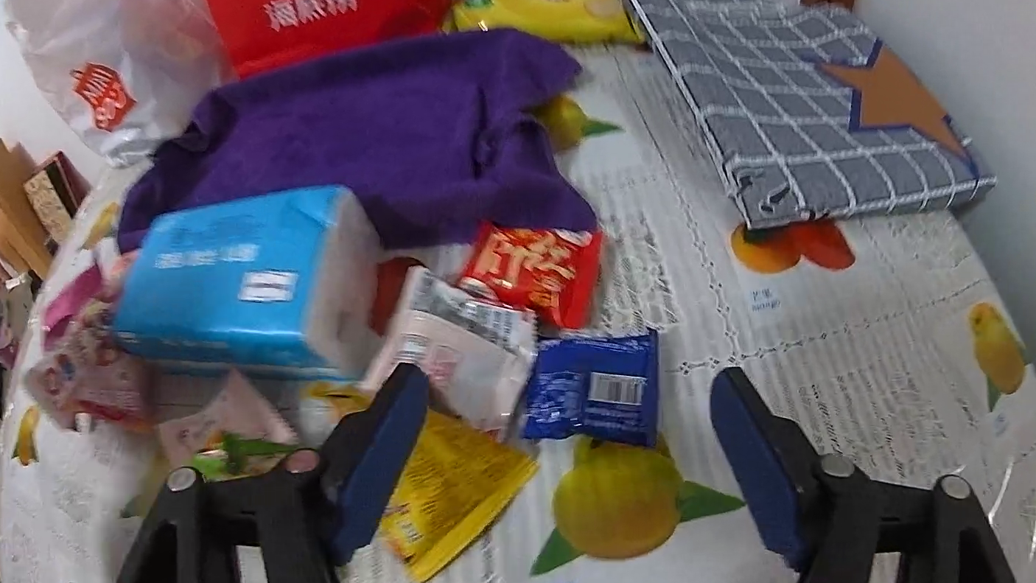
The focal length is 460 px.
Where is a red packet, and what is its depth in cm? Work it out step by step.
Location: (544, 272)
Opposite edges: (472, 254), (595, 282)
Size in pixels = √((595 - 472)² + (282 - 254)²) = 126 px
Physical size ≈ 6.1 cm
Distance = focal length · physical size / size in pixels = 460 · 6.1 / 126 = 22.3 cm
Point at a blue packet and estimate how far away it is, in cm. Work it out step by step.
Location: (589, 385)
Opposite edges: (530, 380), (658, 388)
Size in pixels = √((658 - 530)² + (388 - 380)²) = 128 px
Physical size ≈ 5.3 cm
Distance = focal length · physical size / size in pixels = 460 · 5.3 / 128 = 19.0 cm
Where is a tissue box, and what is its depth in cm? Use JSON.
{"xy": [257, 285], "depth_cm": 16.3}
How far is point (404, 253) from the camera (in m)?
0.247
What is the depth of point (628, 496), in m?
0.163
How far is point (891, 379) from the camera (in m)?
0.184
